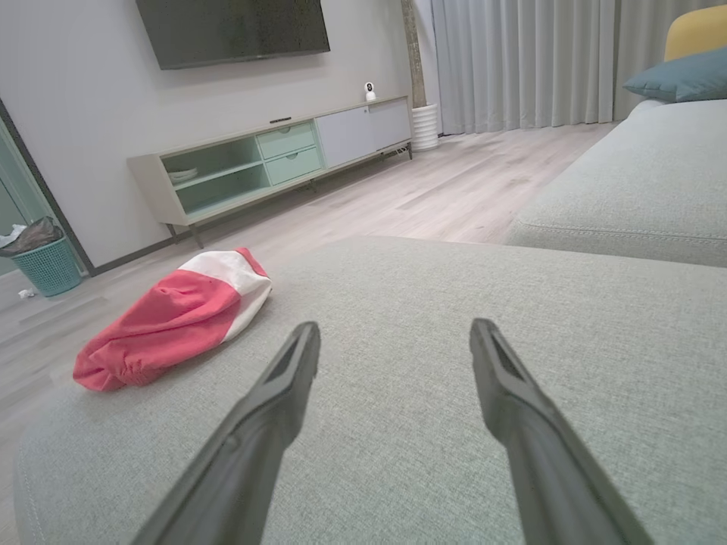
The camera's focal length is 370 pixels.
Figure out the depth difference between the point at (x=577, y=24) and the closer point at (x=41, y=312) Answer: 1.21 m
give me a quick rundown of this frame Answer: A two-fingered gripper is over a grey upholstered seat with a red and white cloth on it, in a living room with a TV on the wall, a low cabinet, a teal waste basket and grey curtains.
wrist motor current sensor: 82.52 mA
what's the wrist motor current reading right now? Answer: The wrist motor current reads 82.52 mA.
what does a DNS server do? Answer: It translates domain names into IP addresses so computers can find each other on a network.
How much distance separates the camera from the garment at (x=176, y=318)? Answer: 0.34 m
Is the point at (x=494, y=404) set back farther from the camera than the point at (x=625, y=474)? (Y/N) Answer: N
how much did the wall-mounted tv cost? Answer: Can't tell from a photo.
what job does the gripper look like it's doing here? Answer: It looks like it's about to pick up or tidy the red and white cloth lying on the grey cushioned seat.
